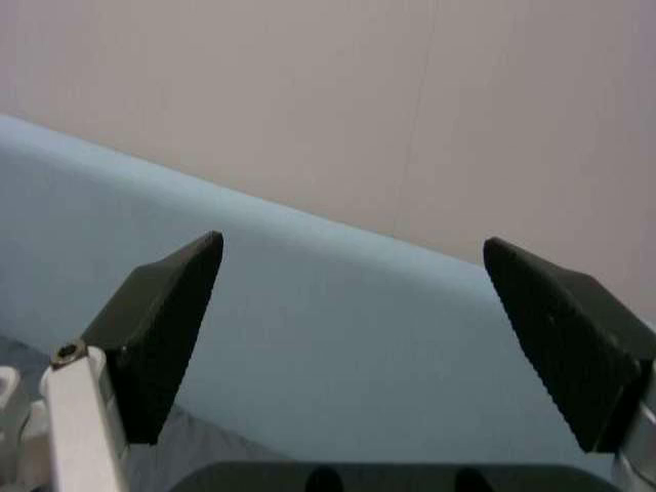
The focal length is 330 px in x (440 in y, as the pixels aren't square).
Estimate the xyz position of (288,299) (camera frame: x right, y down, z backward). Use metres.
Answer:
(-0.059, 0.065, -0.551)

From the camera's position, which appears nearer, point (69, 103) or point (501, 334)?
point (501, 334)

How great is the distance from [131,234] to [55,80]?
21.21 inches

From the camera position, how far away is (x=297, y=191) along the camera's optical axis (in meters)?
0.789

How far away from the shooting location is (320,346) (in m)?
0.558

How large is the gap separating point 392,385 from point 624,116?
2.060 feet

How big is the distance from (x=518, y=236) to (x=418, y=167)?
0.249 meters

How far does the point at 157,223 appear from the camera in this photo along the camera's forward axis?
51.9 centimetres

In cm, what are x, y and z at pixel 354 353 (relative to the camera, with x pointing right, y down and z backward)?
(4.9, 13.1, -55.3)

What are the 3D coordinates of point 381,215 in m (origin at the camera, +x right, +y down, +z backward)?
(0.133, -0.055, -0.773)

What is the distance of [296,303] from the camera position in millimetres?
550

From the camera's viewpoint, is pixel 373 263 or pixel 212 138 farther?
pixel 212 138

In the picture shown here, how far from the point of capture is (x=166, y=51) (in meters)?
0.769

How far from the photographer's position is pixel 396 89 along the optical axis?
0.720 meters

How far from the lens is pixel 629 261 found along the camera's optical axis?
709 millimetres

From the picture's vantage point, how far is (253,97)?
763 mm

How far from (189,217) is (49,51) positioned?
0.633 metres

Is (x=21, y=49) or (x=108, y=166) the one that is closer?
(x=108, y=166)

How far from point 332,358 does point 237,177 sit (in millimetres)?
424

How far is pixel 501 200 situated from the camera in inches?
28.70

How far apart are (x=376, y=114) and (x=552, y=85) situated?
0.359 m
